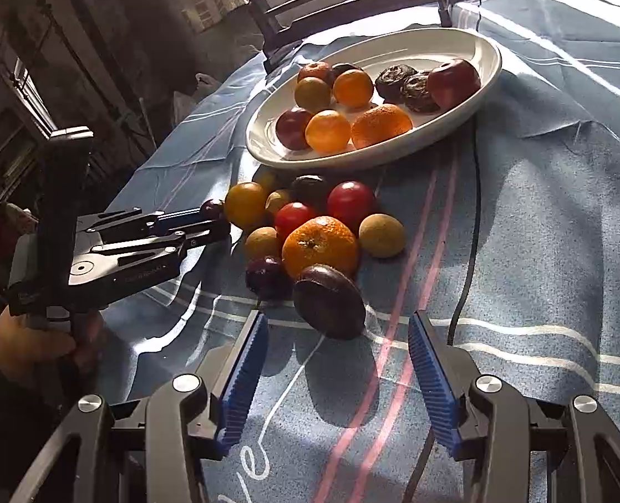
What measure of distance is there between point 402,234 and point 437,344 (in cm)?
9.6

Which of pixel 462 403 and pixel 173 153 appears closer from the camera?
pixel 462 403

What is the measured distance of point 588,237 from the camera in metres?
0.13

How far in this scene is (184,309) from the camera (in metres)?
0.25

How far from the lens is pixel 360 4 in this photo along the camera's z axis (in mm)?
491

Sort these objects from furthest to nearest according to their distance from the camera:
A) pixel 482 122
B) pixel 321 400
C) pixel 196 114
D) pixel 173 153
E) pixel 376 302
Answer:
pixel 196 114, pixel 173 153, pixel 482 122, pixel 376 302, pixel 321 400

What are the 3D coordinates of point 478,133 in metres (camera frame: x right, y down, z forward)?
(0.118, -0.083, 0.208)

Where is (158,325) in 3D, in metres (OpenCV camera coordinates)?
(-0.120, 0.059, 0.247)

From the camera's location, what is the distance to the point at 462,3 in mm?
452

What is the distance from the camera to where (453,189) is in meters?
0.20

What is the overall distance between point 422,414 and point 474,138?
183 millimetres

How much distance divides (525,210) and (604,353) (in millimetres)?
84

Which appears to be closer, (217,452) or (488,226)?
(217,452)

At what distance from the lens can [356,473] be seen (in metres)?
0.11

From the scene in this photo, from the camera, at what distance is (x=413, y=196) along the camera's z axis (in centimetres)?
21.7

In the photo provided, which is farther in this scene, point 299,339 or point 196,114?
point 196,114

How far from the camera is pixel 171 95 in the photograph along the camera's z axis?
1591 mm

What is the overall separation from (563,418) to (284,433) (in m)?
0.12

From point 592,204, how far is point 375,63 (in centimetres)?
30.6

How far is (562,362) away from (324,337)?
0.12 meters

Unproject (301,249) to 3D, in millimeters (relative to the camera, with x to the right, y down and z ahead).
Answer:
(-4, -1, 185)

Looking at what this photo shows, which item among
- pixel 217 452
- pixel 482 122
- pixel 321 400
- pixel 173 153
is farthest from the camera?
pixel 173 153

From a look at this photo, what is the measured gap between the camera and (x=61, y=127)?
237.3cm
